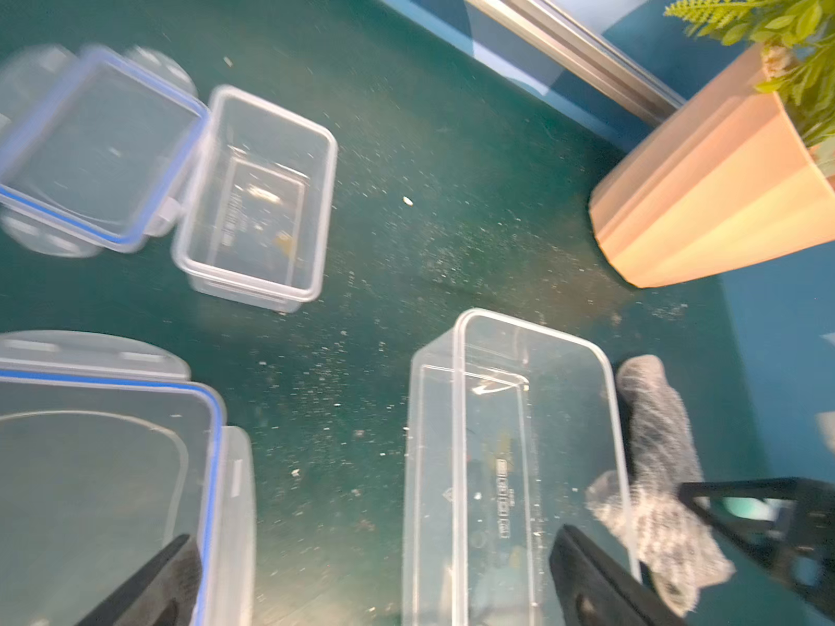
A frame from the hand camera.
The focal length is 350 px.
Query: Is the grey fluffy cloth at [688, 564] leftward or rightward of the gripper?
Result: right
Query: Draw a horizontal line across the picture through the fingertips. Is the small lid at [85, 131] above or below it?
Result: above
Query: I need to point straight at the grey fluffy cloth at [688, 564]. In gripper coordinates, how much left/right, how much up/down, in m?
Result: 0.29 m to the right, then 0.23 m down
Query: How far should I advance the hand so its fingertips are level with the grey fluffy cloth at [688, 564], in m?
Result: 0.13 m
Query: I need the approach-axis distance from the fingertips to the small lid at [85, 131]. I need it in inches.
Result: 8 in
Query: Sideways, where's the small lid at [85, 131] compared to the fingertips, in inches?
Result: 8 in to the left
